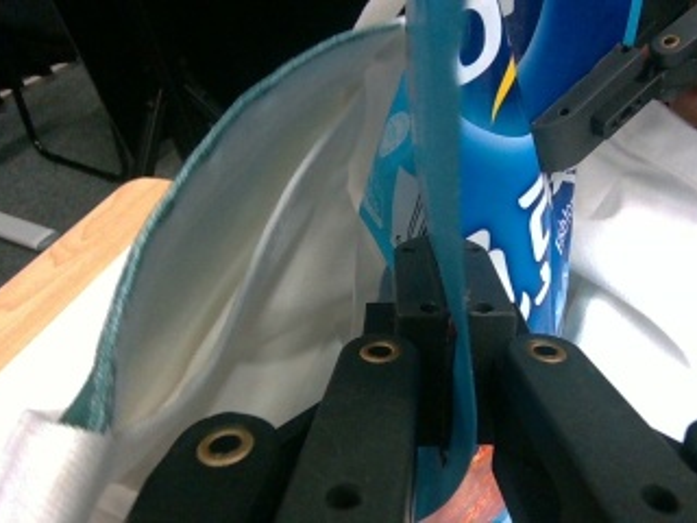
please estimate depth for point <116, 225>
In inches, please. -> 15.9
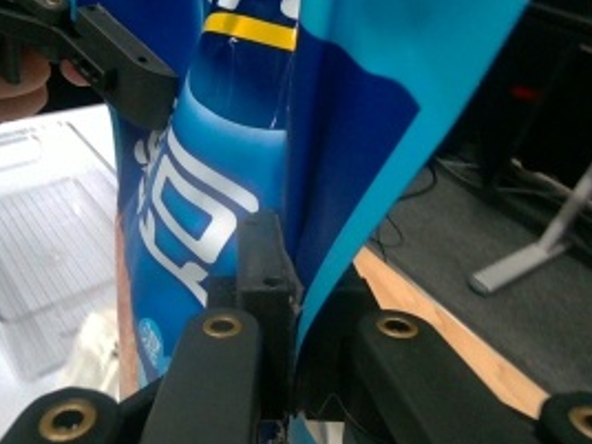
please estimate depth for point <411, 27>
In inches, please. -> 2.3
